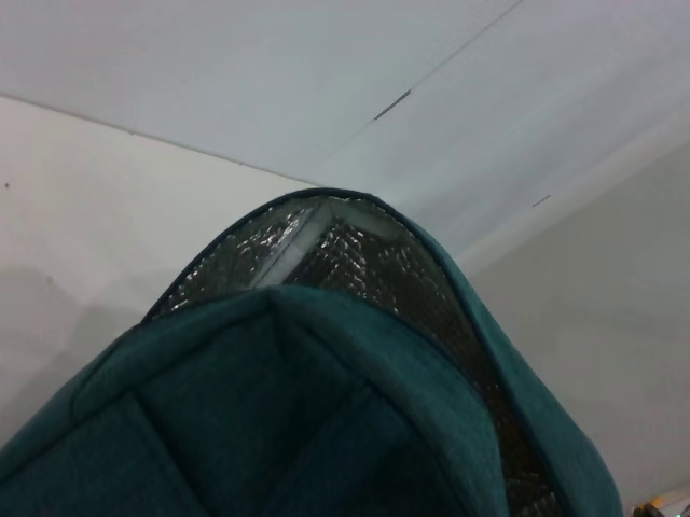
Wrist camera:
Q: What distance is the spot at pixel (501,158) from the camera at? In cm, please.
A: approx. 93.5 cm
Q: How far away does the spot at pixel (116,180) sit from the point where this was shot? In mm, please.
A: approx. 433 mm
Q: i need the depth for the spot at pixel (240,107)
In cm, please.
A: approx. 51.2 cm
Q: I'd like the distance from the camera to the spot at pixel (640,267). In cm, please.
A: approx. 145.0 cm
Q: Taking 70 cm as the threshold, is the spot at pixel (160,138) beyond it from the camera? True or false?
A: false
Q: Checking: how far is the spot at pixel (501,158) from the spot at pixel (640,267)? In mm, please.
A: approx. 690 mm
